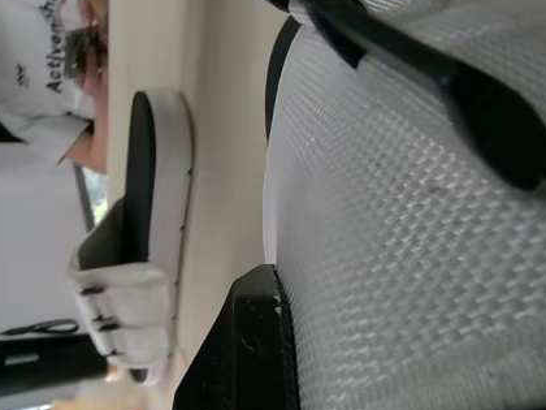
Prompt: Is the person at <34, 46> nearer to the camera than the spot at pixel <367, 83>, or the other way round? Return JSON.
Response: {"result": "spot at pixel <367, 83>"}

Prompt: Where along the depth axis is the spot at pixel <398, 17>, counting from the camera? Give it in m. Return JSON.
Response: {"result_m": 0.08}

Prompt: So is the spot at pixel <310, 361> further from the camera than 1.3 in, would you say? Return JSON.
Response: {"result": true}

